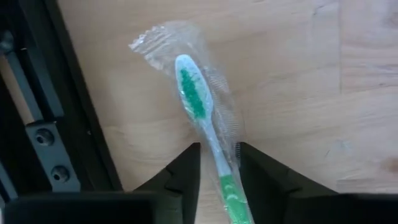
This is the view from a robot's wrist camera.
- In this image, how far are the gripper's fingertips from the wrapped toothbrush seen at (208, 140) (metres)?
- Around 0.013 m
